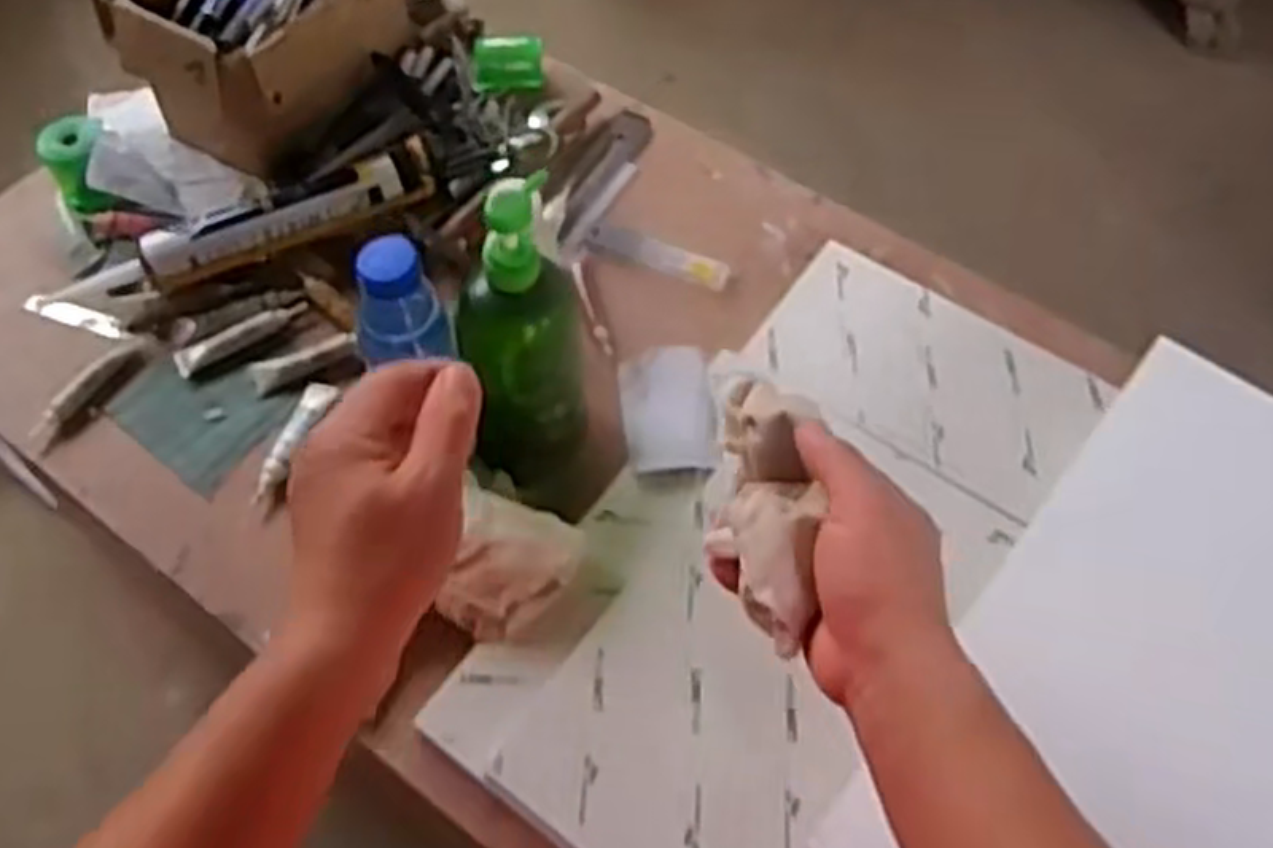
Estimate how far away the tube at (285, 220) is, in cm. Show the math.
Endpoints: (146, 279), (430, 166)
Physical size: about 26.1 cm
Size in pixels = sqrt((430 - 146)^2 + (279 - 166)^2) = 306 px
Focal length: about 1170 px
Distance from the camera = focal length * physical size / size in pixels = 1170 * 26.1 / 306 = 99.8 cm
